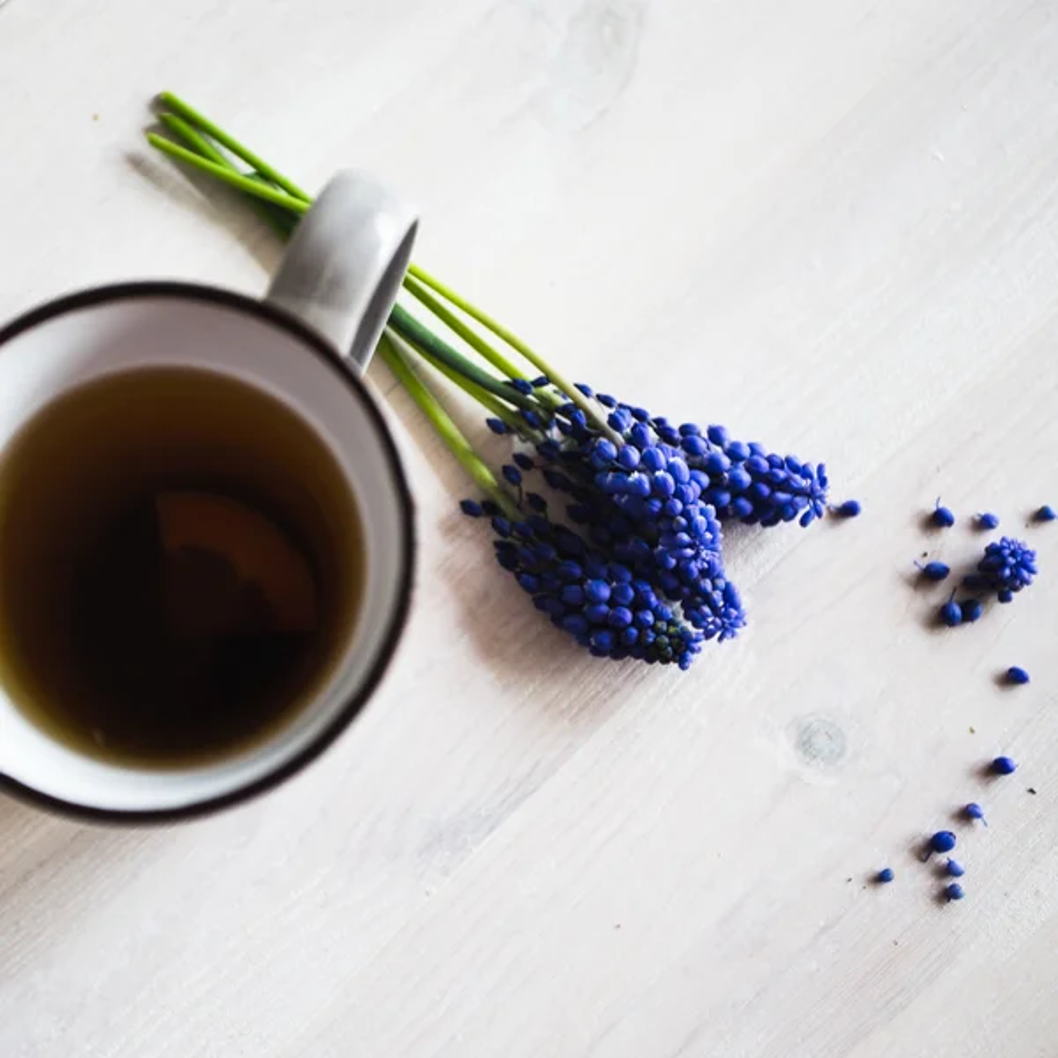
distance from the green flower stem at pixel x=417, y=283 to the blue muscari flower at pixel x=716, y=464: 0.069 meters.
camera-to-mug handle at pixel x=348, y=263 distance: 0.342 meters.
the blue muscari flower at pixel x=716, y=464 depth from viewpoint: 0.407 meters.
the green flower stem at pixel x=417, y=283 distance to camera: 0.415 meters.
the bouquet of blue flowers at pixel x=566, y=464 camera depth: 0.408 meters.
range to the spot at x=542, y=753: 0.418 meters.
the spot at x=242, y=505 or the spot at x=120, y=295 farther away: The spot at x=242, y=505.
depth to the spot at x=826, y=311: 0.431 meters.
